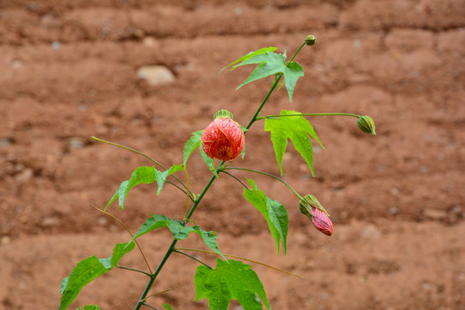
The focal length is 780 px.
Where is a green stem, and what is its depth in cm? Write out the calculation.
Location: (310, 114)
Opposite edges: (257, 117), (359, 115)
Apparent size = sqrt((359 - 257)**2 + (117 - 115)**2) = 102 px
Actual size ~ 8.8 cm
Depth = focal length * actual size / apparent size = 780 * 8.8 / 102 = 67.3 cm
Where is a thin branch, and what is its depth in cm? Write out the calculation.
Location: (241, 258)
Opposite edges: (177, 248), (305, 277)
Apparent size = sqrt((305 - 177)**2 + (277 - 248)**2) = 131 px
Actual size ~ 11.6 cm
Depth = focal length * actual size / apparent size = 780 * 11.6 / 131 = 69.1 cm
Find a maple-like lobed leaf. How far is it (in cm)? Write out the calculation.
Location: (270, 213)
Opposite edges: (248, 179), (287, 250)
Apparent size = sqrt((287 - 248)**2 + (250 - 179)**2) = 81 px
Actual size ~ 7.0 cm
Depth = focal length * actual size / apparent size = 780 * 7.0 / 81 = 67.4 cm
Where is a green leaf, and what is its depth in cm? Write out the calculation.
Location: (177, 231)
Opposite edges: (142, 224), (217, 243)
Apparent size = sqrt((217 - 142)**2 + (243 - 224)**2) = 77 px
Actual size ~ 6.3 cm
Depth = focal length * actual size / apparent size = 780 * 6.3 / 77 = 63.8 cm
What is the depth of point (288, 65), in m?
0.664
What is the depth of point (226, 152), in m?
0.661
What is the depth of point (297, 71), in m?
0.658
